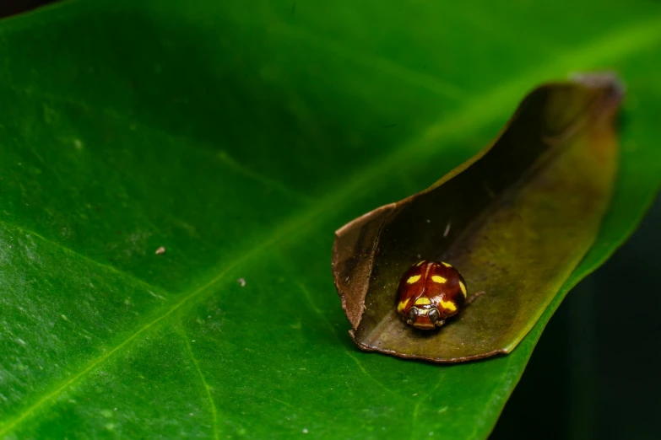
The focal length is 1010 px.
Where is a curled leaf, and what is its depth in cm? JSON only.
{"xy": [490, 228], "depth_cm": 6.8}
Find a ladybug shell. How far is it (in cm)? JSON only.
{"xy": [430, 294], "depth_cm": 6.2}
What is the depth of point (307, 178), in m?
0.073
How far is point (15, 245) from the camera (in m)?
0.061
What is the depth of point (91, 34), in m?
0.070
